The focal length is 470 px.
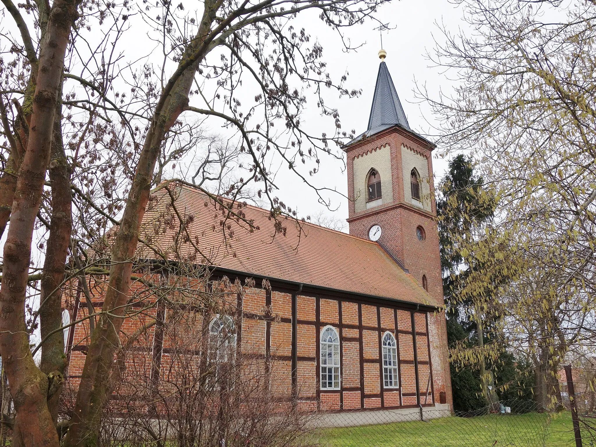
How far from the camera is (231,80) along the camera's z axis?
21.8 feet

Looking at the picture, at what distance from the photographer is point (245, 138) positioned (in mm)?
6109

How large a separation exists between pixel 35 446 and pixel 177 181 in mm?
3224

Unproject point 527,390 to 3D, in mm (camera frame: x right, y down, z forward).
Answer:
(10125, 7342, 20672)

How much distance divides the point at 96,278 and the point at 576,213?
566 cm

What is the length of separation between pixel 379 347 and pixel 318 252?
366 centimetres

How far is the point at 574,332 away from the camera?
511 cm

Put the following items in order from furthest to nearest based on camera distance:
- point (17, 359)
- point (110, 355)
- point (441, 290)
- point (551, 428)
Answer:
point (441, 290) > point (551, 428) > point (110, 355) > point (17, 359)

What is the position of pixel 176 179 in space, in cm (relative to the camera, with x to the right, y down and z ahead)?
(-143, -51, 555)

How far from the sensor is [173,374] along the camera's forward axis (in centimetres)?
453

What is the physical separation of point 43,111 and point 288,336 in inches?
393

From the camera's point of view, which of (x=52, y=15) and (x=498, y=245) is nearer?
(x=52, y=15)

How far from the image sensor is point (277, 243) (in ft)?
48.7

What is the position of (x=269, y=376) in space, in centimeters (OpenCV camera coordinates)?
(-33, 177, 543)

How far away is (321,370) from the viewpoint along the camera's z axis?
43.4ft

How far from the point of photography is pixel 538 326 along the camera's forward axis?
557 centimetres

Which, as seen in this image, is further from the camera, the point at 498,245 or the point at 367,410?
the point at 367,410

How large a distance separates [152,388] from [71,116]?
3637mm

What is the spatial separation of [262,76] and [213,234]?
23.3ft

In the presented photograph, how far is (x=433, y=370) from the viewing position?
1730 cm

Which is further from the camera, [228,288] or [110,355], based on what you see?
[228,288]

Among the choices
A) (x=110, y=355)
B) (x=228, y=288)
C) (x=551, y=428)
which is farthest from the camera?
(x=551, y=428)

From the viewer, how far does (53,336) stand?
433 cm
